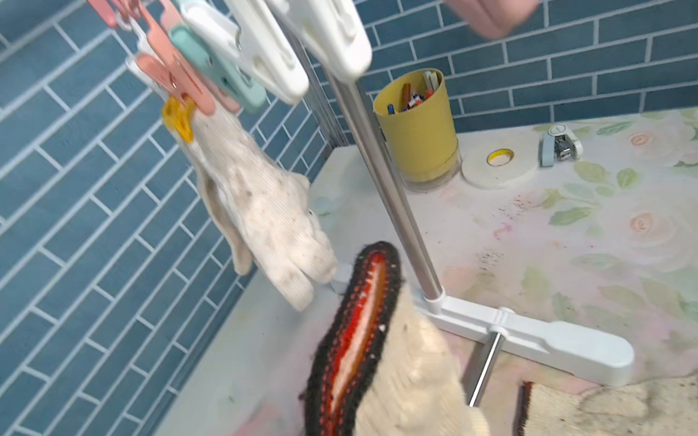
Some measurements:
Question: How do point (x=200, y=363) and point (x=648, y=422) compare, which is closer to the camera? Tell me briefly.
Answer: Point (x=648, y=422).

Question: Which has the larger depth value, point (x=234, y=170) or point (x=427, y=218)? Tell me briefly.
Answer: It would be point (x=427, y=218).

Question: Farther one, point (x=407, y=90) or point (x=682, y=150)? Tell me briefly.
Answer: Looks like point (x=407, y=90).

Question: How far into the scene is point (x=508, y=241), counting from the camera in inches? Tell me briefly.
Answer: I'd say 20.0 inches.

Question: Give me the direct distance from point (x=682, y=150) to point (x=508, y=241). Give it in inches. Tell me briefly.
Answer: 9.7 inches

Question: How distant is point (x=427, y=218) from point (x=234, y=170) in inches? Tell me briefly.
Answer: The distance is about 15.7 inches.

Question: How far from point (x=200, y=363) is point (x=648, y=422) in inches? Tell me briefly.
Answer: That's roughly 23.7 inches.

